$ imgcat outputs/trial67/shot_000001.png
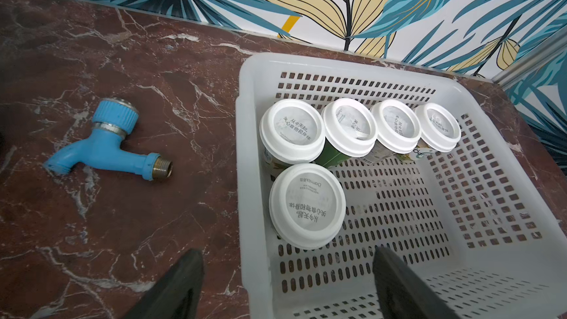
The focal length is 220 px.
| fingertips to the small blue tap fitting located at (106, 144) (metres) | 0.232 |
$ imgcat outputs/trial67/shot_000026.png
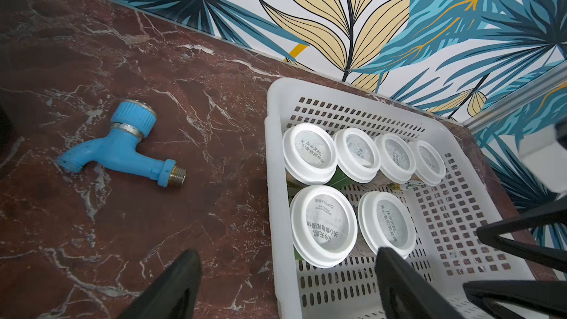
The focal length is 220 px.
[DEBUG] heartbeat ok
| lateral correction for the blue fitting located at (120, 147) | left |
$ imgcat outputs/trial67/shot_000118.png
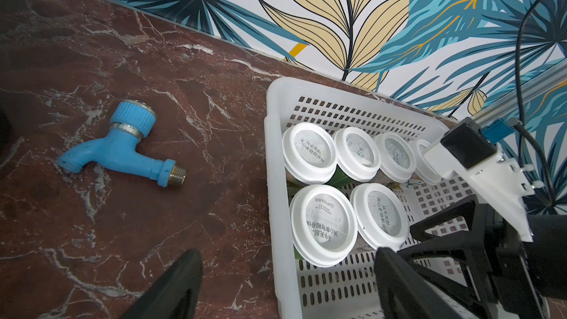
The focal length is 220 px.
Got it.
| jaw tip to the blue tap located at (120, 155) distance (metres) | 0.211 |
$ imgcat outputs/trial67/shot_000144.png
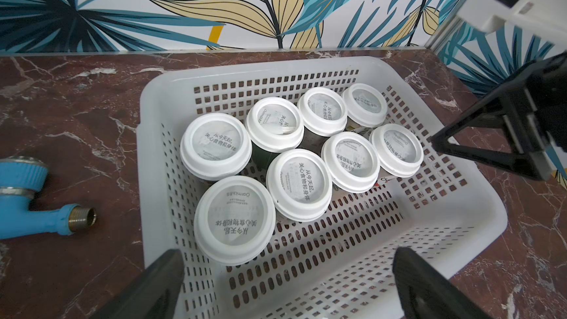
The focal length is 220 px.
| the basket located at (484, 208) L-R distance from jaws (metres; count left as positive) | -0.227 |
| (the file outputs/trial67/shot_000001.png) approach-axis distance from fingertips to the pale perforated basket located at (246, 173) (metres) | 0.076 |
